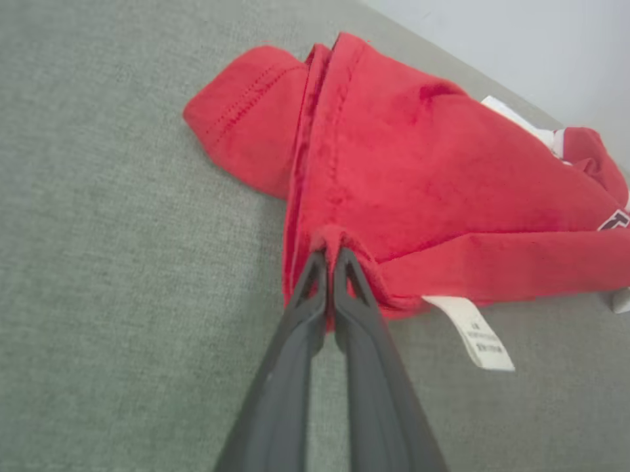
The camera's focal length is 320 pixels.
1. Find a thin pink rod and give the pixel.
I can't answer that: there isn't a thin pink rod in the photo.
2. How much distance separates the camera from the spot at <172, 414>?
By my estimate, the spot at <172, 414> is 0.108 m from the camera.
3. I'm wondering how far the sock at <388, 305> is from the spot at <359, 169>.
I can't spot any sock.
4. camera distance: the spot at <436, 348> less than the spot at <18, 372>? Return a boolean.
false
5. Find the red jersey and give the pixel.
<430, 177>
